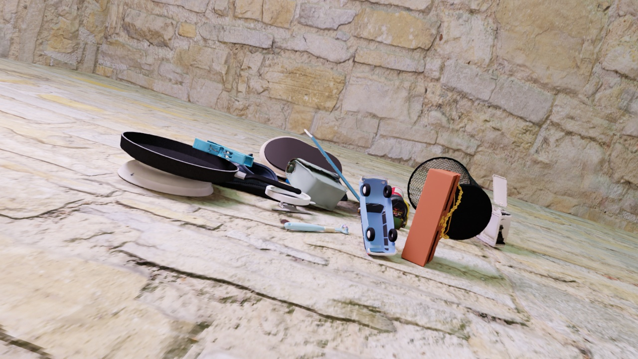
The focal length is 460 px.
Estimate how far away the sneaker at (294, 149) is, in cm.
132.9
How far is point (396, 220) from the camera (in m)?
1.06
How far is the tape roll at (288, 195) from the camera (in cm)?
93.3
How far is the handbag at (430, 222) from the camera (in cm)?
85.9
